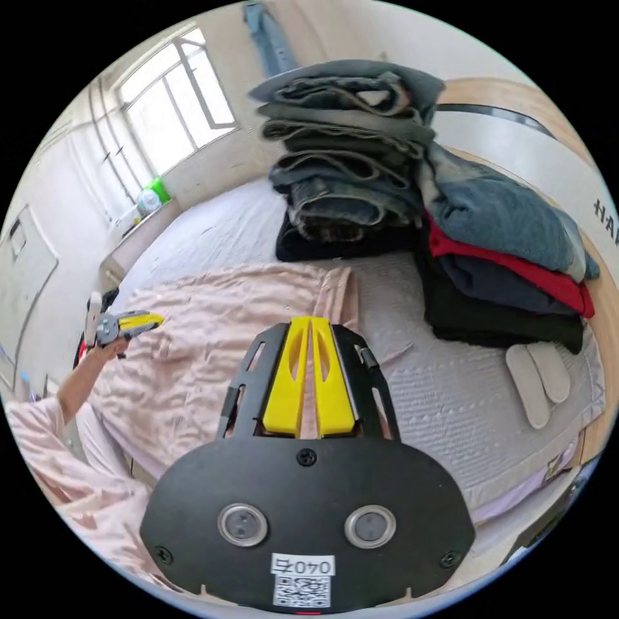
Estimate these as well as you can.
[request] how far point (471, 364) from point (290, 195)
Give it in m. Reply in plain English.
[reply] The distance separating point (471, 364) and point (290, 195) is roughly 0.419 m.
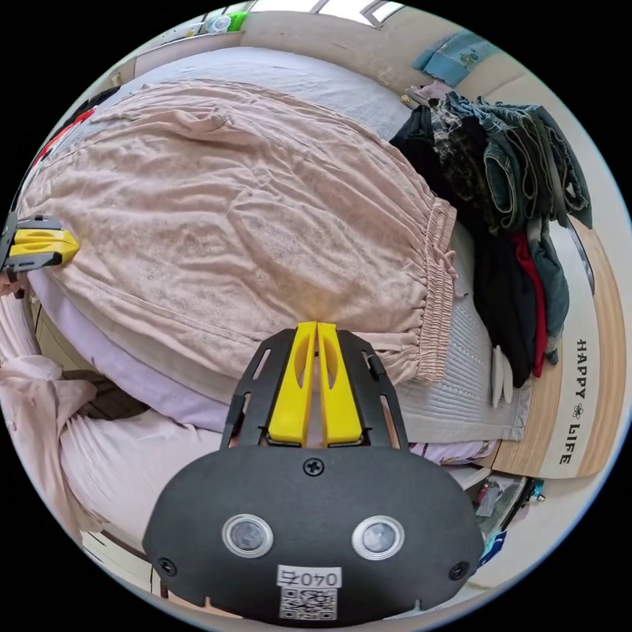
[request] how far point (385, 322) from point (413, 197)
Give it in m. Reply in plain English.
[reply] The distance separating point (385, 322) and point (413, 197) is roughly 0.233 m.
